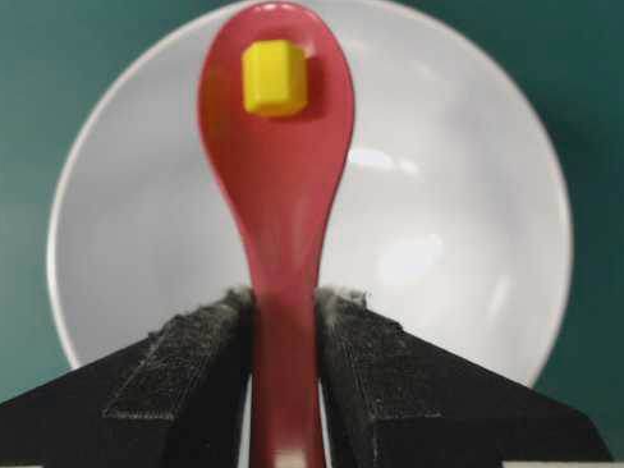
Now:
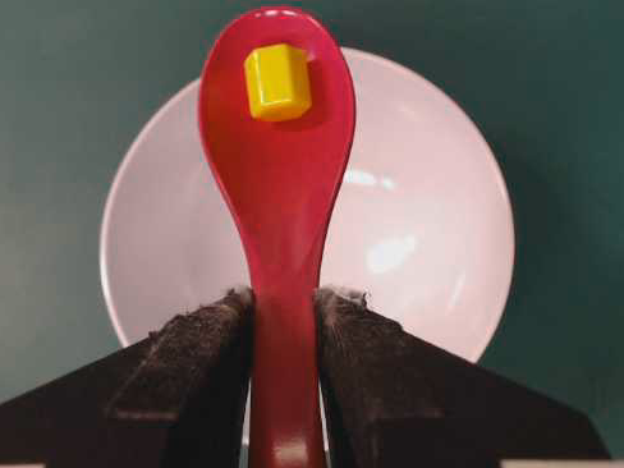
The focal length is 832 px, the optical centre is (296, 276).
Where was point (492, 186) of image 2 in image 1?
[546, 172]
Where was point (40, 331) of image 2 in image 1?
out of view
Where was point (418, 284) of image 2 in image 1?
[448, 292]
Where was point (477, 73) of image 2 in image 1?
[517, 27]
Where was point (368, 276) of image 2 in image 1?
[386, 282]
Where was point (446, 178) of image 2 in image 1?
[483, 161]
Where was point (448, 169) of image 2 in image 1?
[485, 150]
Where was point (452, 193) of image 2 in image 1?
[490, 180]
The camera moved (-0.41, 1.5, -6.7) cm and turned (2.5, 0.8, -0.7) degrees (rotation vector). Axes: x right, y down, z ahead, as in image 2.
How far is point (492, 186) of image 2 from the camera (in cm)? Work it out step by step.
In image 1: (546, 172)
Lens distortion: small
Corrected for the turn = (546, 172) rotated by (-2.5, -0.8, 0.7) degrees = (533, 212)
Disparity in x = 533 − 492 = 41 px
Pixels from centre = 533 − 296 = 237 px
Depth = (focal length × move right − pixels from centre × move ahead) / disparity = (832 × (-0.41) − 237 × (-6.7)) / 41 = (-341.12 − (-1587.9)) / 41 = 1246.78 / 41 = 30.4 cm
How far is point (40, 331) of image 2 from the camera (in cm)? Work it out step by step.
In image 1: out of view, so can't triangulate
Depth ≈ 38.6 cm
